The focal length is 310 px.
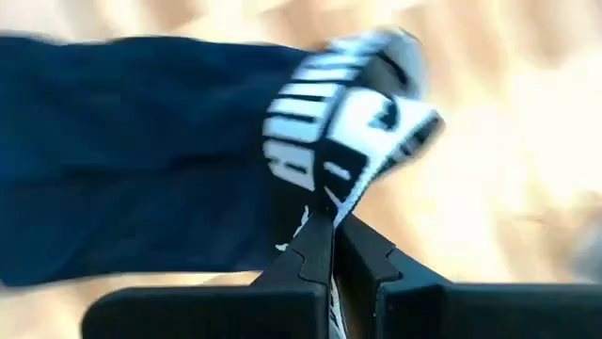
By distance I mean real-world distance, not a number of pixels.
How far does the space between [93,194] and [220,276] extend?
0.12 meters

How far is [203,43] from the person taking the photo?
23.0 centimetres

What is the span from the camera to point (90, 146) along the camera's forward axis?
23.7 cm

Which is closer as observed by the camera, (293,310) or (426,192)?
(293,310)

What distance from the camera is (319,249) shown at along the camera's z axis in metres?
0.07

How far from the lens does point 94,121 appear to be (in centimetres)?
23.3

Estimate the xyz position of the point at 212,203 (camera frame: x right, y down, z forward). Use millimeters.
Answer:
(-76, 27, 247)

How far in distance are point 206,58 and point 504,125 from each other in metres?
0.25

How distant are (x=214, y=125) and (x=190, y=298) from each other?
0.694ft

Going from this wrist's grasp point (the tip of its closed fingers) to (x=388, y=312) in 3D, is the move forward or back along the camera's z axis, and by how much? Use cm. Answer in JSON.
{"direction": "back", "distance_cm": 5.6}

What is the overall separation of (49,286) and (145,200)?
122 mm

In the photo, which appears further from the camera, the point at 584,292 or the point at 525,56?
the point at 525,56

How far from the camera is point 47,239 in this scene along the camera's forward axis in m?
0.25

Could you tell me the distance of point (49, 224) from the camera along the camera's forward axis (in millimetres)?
246

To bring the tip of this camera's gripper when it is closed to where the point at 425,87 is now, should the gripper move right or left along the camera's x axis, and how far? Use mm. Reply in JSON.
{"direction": "right", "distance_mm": 87}

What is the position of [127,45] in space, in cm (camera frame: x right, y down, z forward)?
(-13.3, -9.3, 22.5)

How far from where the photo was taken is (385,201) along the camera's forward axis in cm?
26.0

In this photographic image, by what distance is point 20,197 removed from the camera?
24.1 cm

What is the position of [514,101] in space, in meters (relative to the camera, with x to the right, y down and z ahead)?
(0.173, -0.057, 0.250)

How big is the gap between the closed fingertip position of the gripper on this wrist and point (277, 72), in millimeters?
157

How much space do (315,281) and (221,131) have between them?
0.19 m

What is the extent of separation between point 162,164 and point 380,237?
0.21 meters

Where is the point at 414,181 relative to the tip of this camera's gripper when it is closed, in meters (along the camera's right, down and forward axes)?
(0.082, -0.009, 0.149)

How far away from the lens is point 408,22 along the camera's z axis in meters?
0.24
